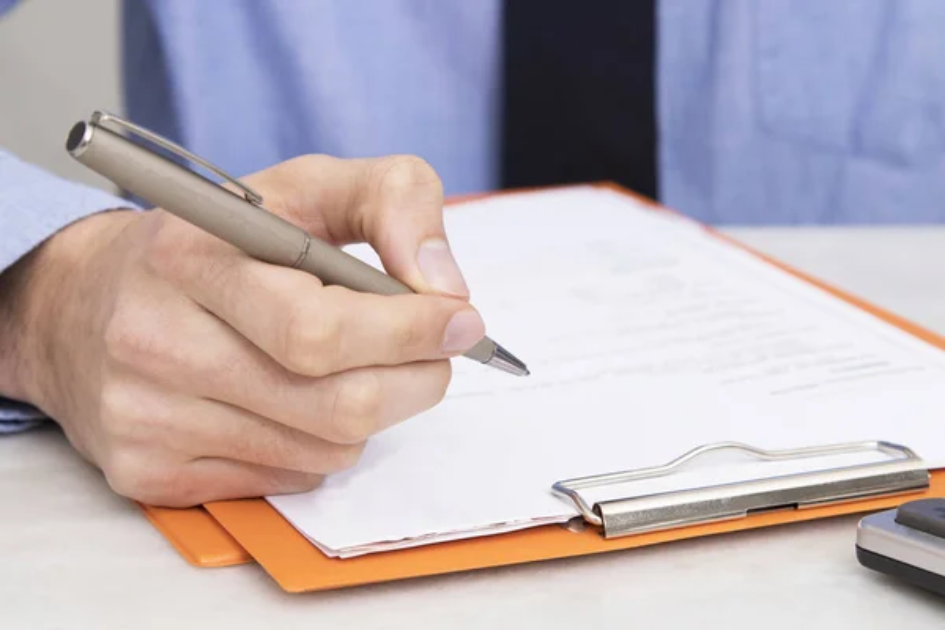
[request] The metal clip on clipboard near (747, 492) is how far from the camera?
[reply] About 54.5 cm.
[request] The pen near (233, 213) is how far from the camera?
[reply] About 51.6 cm.
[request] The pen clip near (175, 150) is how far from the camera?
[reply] About 53.7 cm.
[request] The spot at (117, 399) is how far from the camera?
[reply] About 56.2 cm.
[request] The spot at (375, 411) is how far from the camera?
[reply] About 53.3 cm.
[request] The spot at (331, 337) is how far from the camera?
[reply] About 51.7 cm.
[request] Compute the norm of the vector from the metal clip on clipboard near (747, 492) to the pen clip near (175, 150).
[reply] About 18.6 cm.
